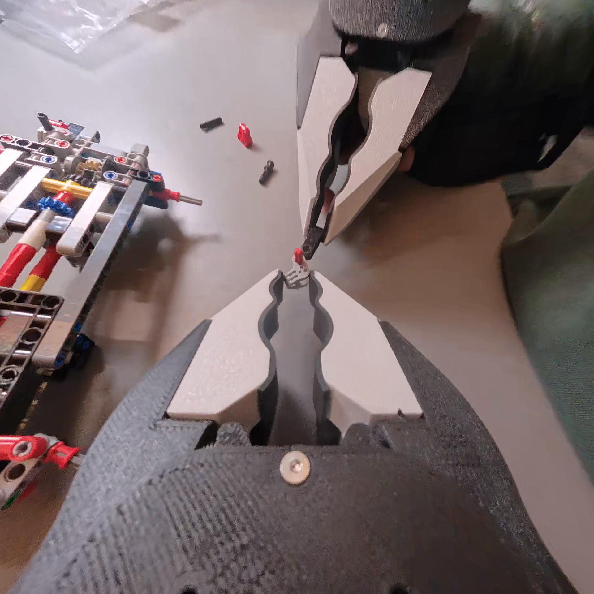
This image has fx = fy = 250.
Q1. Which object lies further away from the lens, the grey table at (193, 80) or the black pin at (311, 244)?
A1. the grey table

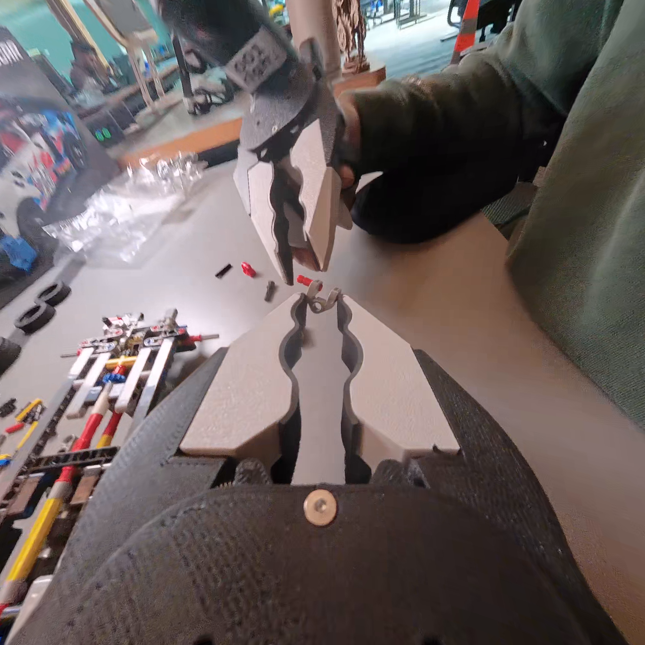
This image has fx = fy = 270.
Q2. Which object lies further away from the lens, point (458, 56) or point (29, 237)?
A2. point (458, 56)

